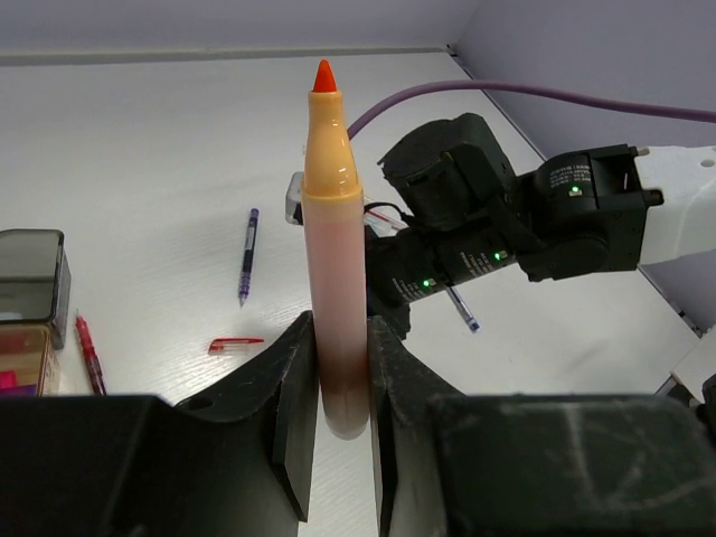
distance the peach highlighter @ 337,257 to the container @ 33,270 (inches) = 14.5
viewer distance to the container @ 33,270 (inches) = 14.1
3D dist point 434,242 to point 188,257 (inches) = 10.1
the peach highlighter @ 337,257 z-depth (inches) = 4.1
point 590,368 depth estimate (inches) = 22.3
point 434,242 z distance from camera (inches) = 12.5
d(point 118,119, point 556,167) (inches) = 18.4
